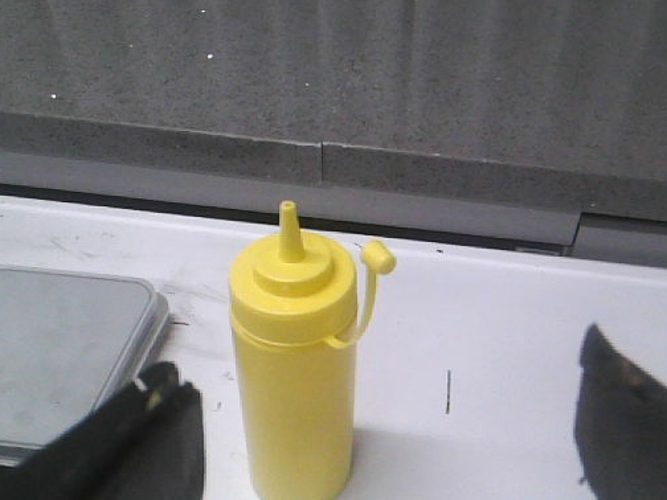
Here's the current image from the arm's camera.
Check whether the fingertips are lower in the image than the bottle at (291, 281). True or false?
true
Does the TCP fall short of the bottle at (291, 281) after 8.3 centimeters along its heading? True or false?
true
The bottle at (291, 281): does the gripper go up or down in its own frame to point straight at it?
down
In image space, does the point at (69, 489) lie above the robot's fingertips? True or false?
false
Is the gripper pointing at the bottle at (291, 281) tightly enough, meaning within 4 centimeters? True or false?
false
